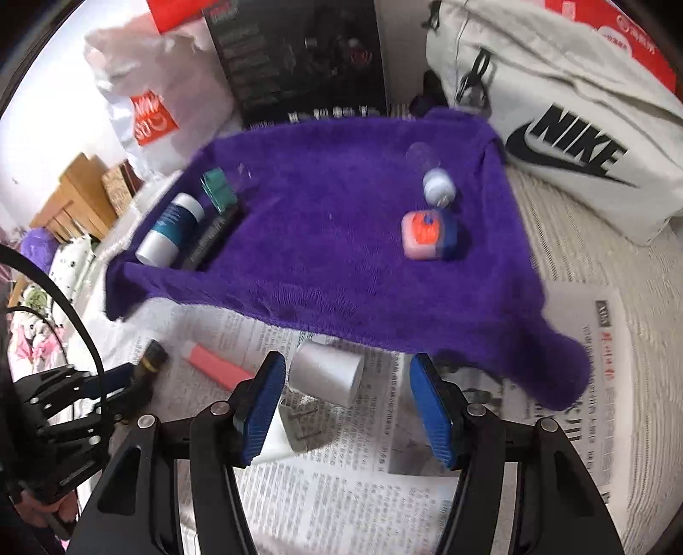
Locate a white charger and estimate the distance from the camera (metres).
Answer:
[290, 431], 0.112 metres

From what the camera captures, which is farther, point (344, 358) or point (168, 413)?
point (168, 413)

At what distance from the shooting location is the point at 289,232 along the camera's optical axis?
7.90 inches

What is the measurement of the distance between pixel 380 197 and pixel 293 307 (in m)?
0.124

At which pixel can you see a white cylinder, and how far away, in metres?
[327, 372], 0.120 metres

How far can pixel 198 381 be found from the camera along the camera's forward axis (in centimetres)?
15.2

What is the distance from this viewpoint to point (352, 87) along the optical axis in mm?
256

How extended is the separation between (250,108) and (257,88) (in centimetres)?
3.6

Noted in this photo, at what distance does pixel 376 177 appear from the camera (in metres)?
0.220

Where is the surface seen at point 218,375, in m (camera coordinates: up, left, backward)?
(-0.052, 0.078, -0.140)

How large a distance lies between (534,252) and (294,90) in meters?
0.332

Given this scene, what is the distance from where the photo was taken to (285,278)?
0.586ft

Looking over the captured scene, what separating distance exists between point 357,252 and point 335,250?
16 mm

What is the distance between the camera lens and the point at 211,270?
195 mm

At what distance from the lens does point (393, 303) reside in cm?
11.9

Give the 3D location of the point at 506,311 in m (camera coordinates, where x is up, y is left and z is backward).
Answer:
(-0.010, -0.076, -0.109)

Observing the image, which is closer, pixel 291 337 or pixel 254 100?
pixel 291 337

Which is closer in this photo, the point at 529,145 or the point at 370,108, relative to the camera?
the point at 529,145

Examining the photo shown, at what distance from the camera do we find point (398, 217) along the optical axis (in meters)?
0.192
